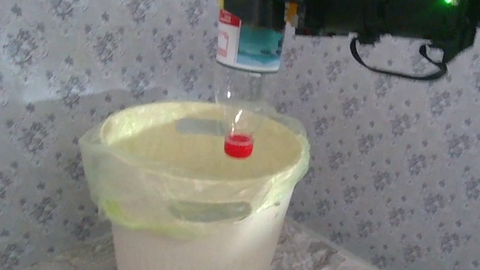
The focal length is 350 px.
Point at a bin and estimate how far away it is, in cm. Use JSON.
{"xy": [196, 213], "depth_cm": 36.5}
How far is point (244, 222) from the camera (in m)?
0.40
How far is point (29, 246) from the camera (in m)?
0.58
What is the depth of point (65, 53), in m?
0.51
